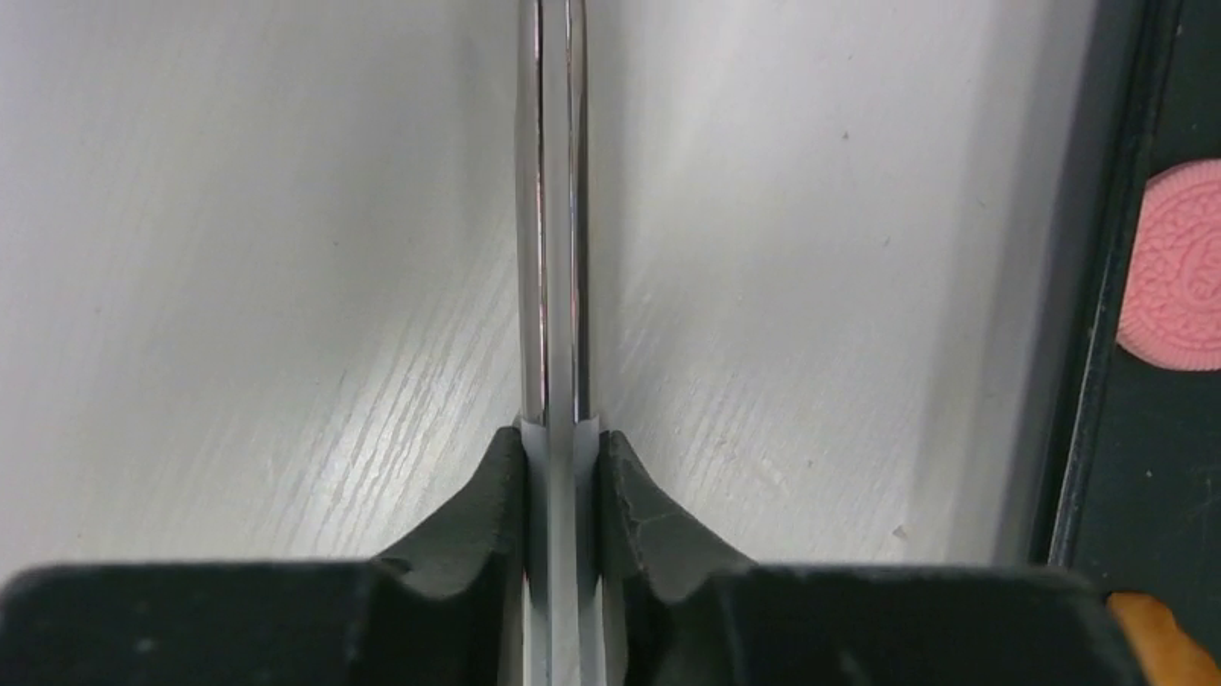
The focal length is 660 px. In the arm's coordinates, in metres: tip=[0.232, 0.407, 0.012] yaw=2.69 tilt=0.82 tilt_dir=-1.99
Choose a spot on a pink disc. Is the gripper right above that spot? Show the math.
Pink disc: at (1170, 326)
Spot straight below the gripper: (566, 441)
Offset right in the image ≈ 0.131 m
Offset up in the image ≈ 0.025 m
Image right, in the arm's axes = (cos(yaw), sin(yaw)) = (cos(2.69), sin(2.69)) = (-0.900, 0.436)
Image up, in the arm's axes = (-sin(yaw), cos(yaw)) = (-0.436, -0.900)
Move = offset right * image right + offset up * image up = 0.131 * (-0.900, 0.436) + 0.025 * (-0.436, -0.900) = (-0.129, 0.035) m
New position = tip + move = (0.232, 0.407) + (-0.129, 0.035) = (0.103, 0.442) m
Distance to move = sqrt((-0.129)^2 + 0.035^2) = 0.134 m
Lined up (within 0.02 m)? 0.134 >= 0.02, so no
